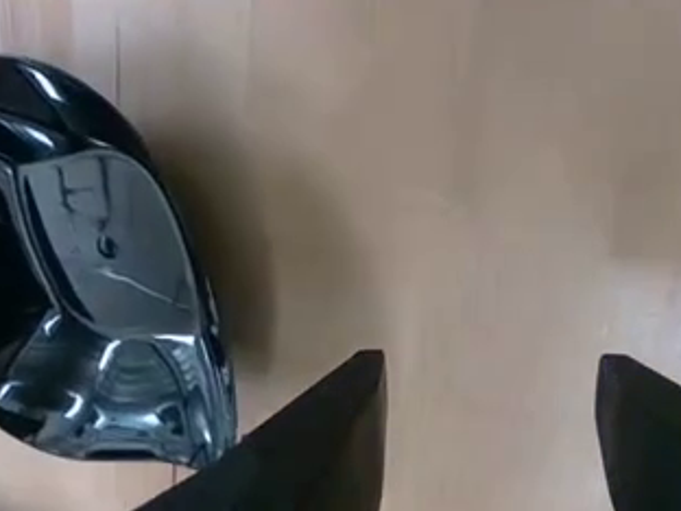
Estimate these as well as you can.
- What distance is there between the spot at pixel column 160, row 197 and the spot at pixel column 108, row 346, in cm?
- 3.8cm
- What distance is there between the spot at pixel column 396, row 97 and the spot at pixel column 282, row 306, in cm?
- 5.4cm
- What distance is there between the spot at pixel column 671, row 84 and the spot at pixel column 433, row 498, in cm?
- 10.4cm
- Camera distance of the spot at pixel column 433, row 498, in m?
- 0.161m
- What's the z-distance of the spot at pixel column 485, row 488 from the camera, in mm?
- 154mm
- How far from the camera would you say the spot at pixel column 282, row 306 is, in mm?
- 159mm
